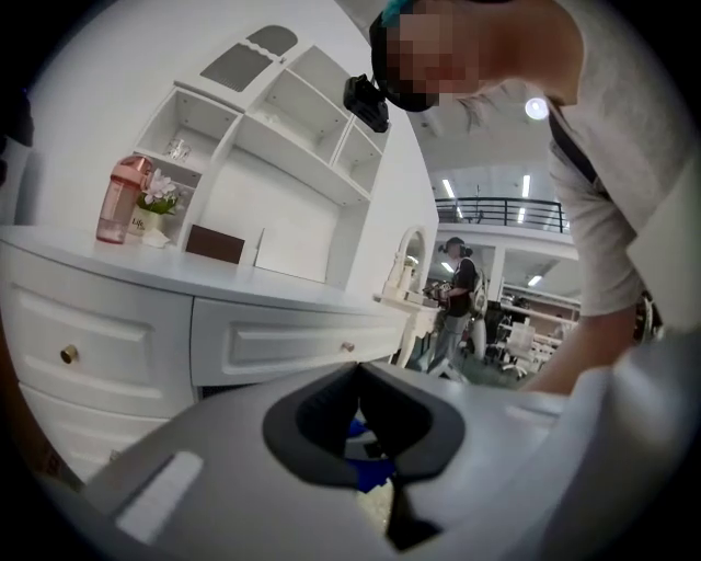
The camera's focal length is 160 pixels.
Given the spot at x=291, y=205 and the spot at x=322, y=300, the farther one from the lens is the spot at x=291, y=205.
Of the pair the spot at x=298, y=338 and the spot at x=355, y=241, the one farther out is the spot at x=355, y=241.
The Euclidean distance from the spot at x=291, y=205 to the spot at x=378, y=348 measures 79.0 cm.
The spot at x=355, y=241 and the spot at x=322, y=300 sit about 57.9 cm from each other.
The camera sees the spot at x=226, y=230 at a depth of 59.5 cm.
